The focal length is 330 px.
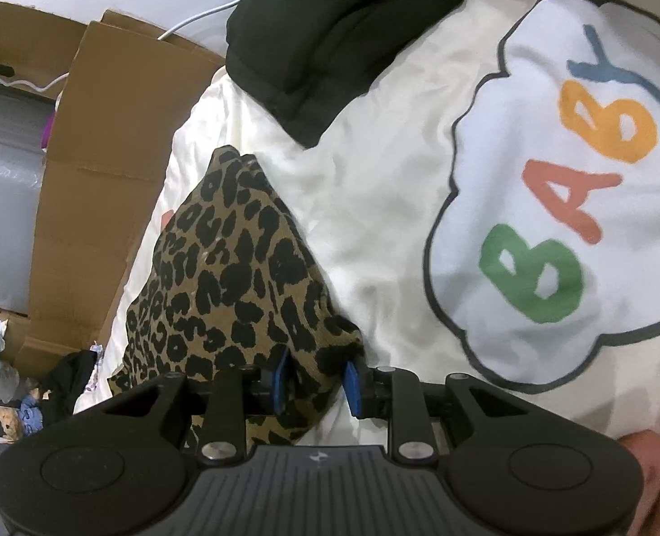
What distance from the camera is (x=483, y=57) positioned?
128 millimetres

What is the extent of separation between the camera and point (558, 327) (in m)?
0.091

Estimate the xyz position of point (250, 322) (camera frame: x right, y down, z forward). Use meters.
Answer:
(-0.042, 0.028, 0.172)

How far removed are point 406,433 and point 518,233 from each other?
85mm

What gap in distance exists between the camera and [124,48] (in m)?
0.301

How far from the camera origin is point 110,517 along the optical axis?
0.109 ft

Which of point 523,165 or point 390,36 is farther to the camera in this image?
point 390,36

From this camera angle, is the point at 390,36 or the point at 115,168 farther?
the point at 115,168

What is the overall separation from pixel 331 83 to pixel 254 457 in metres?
0.201

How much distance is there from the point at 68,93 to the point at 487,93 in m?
0.483

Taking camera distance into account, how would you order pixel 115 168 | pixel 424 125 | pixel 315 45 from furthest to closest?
pixel 115 168 → pixel 315 45 → pixel 424 125

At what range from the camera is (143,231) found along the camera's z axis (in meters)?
0.567

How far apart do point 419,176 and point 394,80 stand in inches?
2.81

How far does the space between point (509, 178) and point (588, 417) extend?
3.61 inches

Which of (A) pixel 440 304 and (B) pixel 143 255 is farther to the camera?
(B) pixel 143 255

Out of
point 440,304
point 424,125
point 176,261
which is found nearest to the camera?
point 440,304

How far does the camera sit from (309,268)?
0.149 m

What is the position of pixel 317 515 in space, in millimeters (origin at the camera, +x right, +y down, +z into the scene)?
(-2, 40, 43)

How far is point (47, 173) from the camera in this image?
38.9 centimetres

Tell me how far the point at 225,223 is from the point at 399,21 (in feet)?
0.531

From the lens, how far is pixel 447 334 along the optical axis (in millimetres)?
123

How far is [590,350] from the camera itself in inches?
3.13

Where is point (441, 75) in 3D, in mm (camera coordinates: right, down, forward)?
(59, -101, 148)
